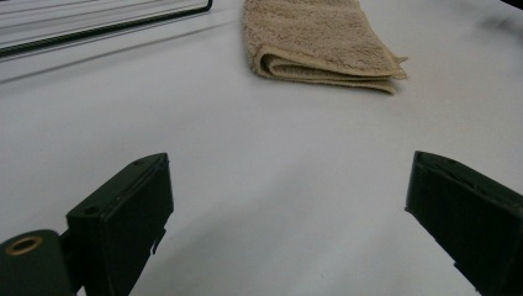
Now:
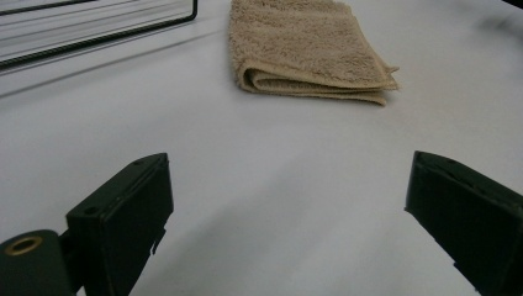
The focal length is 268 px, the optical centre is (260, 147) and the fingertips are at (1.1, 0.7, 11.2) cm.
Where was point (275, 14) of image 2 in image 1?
[288, 6]
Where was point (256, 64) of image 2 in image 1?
[273, 50]
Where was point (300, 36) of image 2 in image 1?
[312, 27]
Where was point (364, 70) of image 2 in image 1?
[374, 60]
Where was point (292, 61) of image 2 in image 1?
[306, 49]
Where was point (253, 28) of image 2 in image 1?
[267, 19]
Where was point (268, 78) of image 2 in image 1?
[283, 64]
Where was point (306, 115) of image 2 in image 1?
[319, 100]
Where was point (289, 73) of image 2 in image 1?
[303, 59]
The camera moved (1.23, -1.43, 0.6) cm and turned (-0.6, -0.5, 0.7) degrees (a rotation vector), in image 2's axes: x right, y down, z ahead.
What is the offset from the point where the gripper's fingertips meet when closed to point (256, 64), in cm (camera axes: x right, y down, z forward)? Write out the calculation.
Match in image 1: (273, 50)
Lens distortion: small
Corrected for the turn = (273, 50) rotated by (0.6, 0.5, -0.7) degrees = (274, 47)
Disparity in x = 274 - 256 = 18 px
Pixels from centre = 274 - 260 = 14 px
Depth = (focal length * move right - pixels from centre * move ahead) / disparity = (268 * 1.23 - 14 * 0.6) / 18 = (329.64 - 8.4) / 18 = 321.24 / 18 = 17.8 cm
Right of the camera = (x - centre x) * depth / focal length = (256 - 260) * 17.8 / 268 = -0.3 cm
Down from the camera = (y - centre y) * depth / focal length = (64 - 147) * 17.8 / 268 = -5.5 cm
From the fingertips = (right, down, depth) - fingertips = (-0.3, -5.5, 17.8) - (1.1, 0.7, 11.2) = (-1.4, -6.2, 6.6) cm
Between the fingers? no
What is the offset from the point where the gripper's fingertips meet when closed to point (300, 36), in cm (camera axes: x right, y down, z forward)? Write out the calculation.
Match in image 1: (312, 27)
Lens distortion: small
Corrected for the turn = (312, 27) rotated by (0.6, 0.5, -0.7) degrees = (313, 23)
Disparity in x = 313 - 300 = 13 px
Pixels from centre = 313 - 260 = 53 px
Depth = (focal length * move right - pixels from centre * move ahead) / disparity = (268 * 1.23 - 53 * 0.6) / 13 = (329.64 - 31.8) / 13 = 297.84 / 13 = 22.9 cm
Right of the camera = (x - centre x) * depth / focal length = (300 - 260) * 22.9 / 268 = 3.4 cm
Down from the camera = (y - centre y) * depth / focal length = (36 - 147) * 22.9 / 268 = -9.5 cm
From the fingertips = (right, down, depth) - fingertips = (3.4, -9.5, 22.9) - (1.1, 0.7, 11.2) = (2.3, -10.2, 11.7) cm
Between the fingers? no
